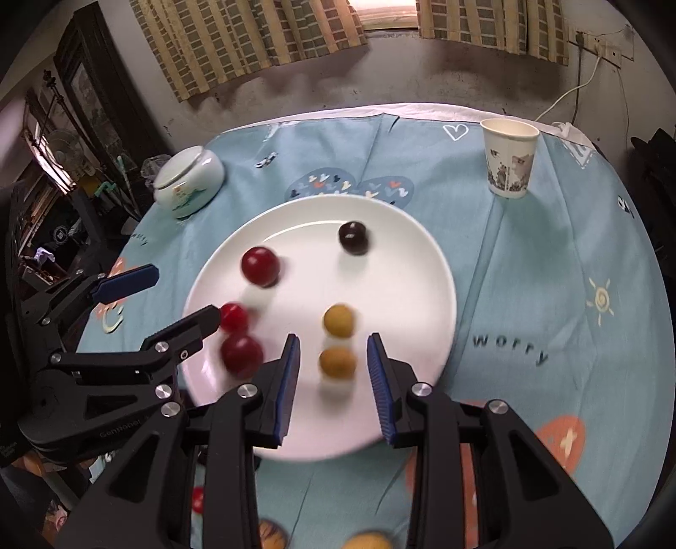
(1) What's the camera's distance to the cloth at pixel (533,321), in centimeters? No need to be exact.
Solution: The camera is 17 centimeters from the cloth at pixel (533,321).
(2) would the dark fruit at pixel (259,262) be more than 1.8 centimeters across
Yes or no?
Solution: Yes.
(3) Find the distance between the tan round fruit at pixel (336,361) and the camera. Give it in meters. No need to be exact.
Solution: Somewhere near 0.18 meters.
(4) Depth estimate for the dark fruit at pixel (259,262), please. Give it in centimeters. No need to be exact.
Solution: It's roughly 24 centimeters from the lens.
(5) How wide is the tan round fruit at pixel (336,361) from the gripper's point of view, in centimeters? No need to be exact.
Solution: roughly 3 centimeters
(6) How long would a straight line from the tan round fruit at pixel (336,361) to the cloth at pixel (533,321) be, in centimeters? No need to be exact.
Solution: Roughly 17 centimeters in a straight line.
